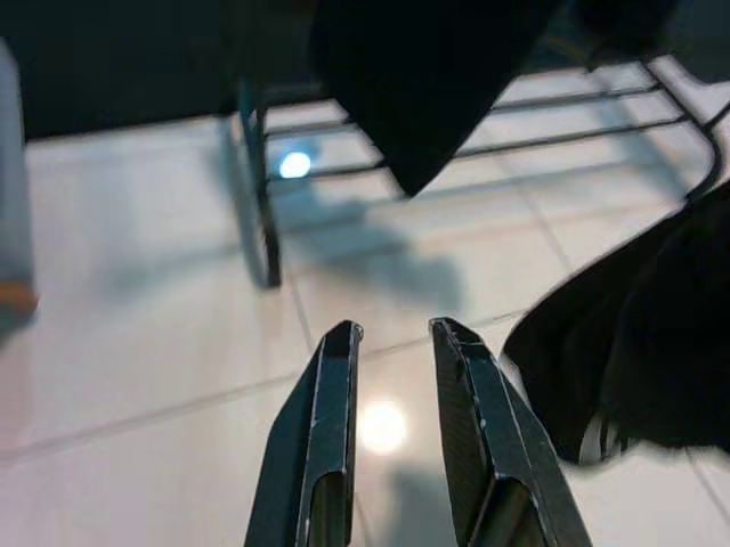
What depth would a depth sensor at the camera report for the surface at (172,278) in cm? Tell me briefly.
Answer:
Close to 88.1 centimetres.
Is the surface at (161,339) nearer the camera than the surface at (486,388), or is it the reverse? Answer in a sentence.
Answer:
That would be the surface at (486,388).
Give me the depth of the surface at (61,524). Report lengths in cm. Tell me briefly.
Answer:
67.8 centimetres, roughly.
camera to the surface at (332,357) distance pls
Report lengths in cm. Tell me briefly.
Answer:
About 8.6 centimetres.
